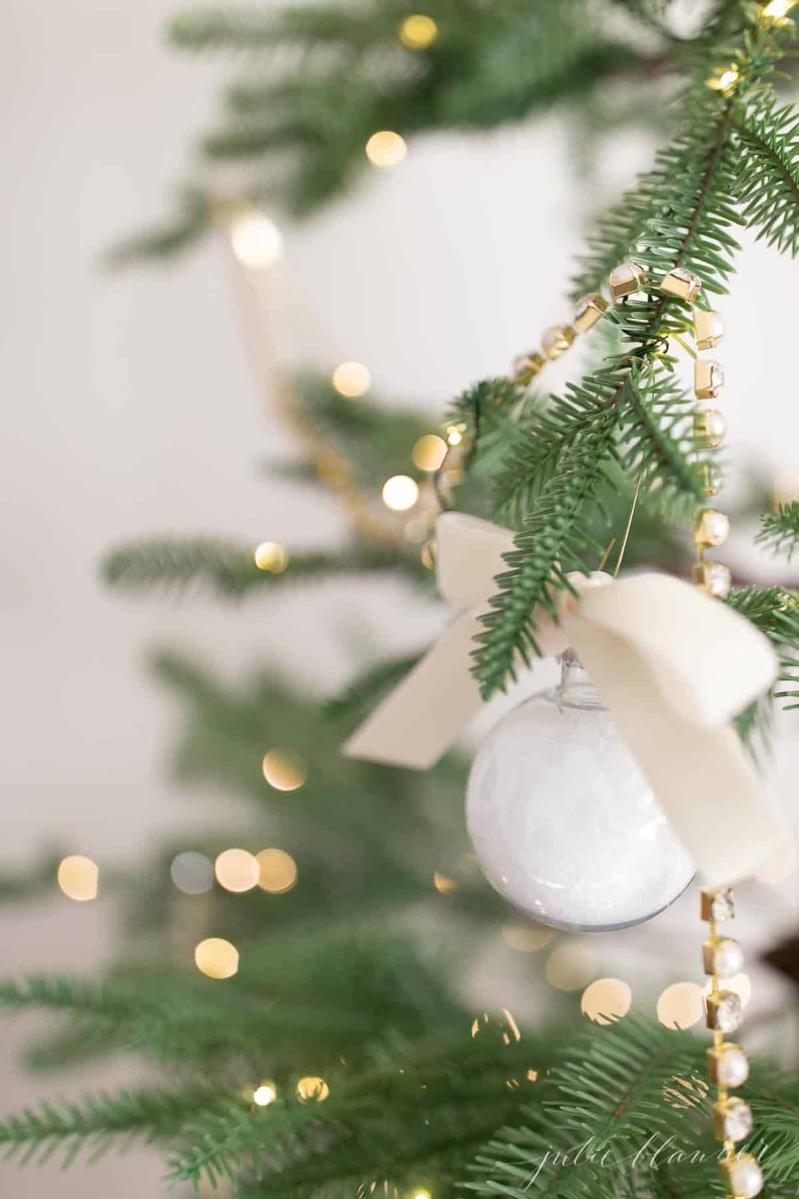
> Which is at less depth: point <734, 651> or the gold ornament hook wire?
point <734, 651>
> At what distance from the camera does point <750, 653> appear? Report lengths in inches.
16.2
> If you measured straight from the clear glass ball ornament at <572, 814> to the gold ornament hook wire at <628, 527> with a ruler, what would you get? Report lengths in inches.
3.9
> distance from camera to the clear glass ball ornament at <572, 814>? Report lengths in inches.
19.1
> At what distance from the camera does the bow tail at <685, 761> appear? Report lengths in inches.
17.6
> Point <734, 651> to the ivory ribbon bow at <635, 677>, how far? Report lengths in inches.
2.3
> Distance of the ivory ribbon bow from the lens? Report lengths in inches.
18.4
